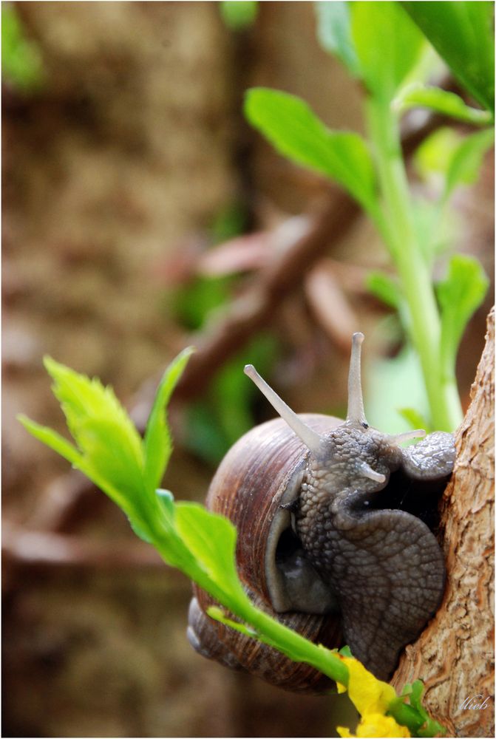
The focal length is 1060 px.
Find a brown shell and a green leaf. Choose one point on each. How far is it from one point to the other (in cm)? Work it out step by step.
Brown shell: at (253, 520), depth ≈ 14.5 cm
Green leaf: at (160, 423), depth ≈ 13.3 cm
Gap in the image plane ≈ 1.8 cm
Depth gap = 14.5 - 13.3 = 1.2 cm
Distance = √(gap in the image plane² + depth gap²) = √(1.8² + 1.2²) = 2.2 cm
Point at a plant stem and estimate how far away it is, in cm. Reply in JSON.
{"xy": [411, 264], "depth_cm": 19.3}
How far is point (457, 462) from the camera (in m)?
0.137
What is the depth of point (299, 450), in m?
0.148
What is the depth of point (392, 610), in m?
0.139
